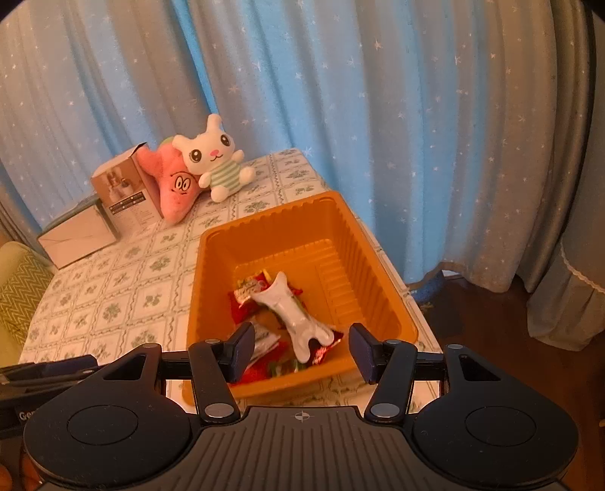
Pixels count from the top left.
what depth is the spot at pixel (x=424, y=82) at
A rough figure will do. ~62 centimeters.
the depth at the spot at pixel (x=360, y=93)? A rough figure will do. ~68 centimeters.
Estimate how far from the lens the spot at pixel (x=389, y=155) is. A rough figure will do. ~79 centimeters.
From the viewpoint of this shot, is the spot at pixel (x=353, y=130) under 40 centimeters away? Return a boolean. False
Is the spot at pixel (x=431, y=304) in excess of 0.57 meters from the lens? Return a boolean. True
